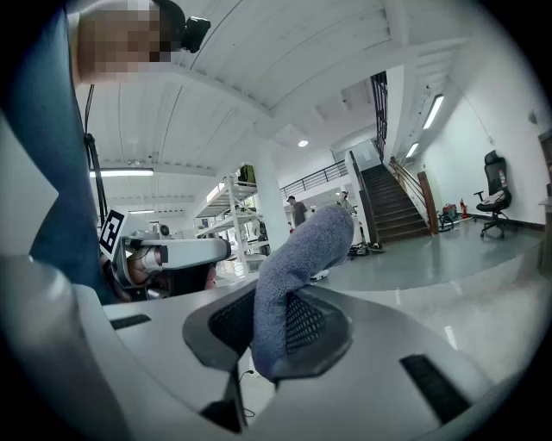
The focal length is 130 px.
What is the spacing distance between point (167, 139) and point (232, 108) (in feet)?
3.914

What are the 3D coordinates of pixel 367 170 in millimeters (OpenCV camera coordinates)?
(4748, -2480, 5619)

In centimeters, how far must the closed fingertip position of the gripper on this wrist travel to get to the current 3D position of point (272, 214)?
170.5

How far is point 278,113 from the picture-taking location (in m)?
1.600

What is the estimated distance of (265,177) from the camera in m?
1.866

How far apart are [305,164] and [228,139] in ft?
22.334

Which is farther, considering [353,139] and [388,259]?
[353,139]

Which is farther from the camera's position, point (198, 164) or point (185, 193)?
point (185, 193)

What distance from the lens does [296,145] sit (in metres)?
7.208

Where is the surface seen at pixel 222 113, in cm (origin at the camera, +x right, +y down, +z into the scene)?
(-77.0, -152.3, 149.6)

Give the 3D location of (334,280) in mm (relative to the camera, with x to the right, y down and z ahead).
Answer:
(857, 907, 1692)

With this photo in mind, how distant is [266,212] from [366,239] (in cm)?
247.0

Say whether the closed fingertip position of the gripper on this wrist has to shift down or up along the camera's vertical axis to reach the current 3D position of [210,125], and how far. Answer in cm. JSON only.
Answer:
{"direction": "up", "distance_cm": 150.8}

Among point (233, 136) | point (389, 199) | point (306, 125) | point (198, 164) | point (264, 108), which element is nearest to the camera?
point (264, 108)

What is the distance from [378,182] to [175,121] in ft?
20.862

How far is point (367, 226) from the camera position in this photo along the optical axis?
8.506 ft

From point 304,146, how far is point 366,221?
258.02 inches

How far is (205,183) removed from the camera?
3454 millimetres

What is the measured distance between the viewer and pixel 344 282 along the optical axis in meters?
1.549

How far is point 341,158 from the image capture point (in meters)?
7.142

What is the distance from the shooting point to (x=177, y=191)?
3455 mm

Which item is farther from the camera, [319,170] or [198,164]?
[319,170]

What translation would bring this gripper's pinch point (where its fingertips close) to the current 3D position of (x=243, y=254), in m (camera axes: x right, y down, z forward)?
(-0.378, 0.389, 1.416)

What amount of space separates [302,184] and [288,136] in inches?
122.09

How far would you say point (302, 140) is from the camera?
254.46 inches

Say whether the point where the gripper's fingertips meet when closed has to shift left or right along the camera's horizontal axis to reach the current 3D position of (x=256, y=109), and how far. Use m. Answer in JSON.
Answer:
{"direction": "left", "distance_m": 0.253}

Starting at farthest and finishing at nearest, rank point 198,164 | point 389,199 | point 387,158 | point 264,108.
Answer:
point 387,158 → point 389,199 → point 198,164 → point 264,108
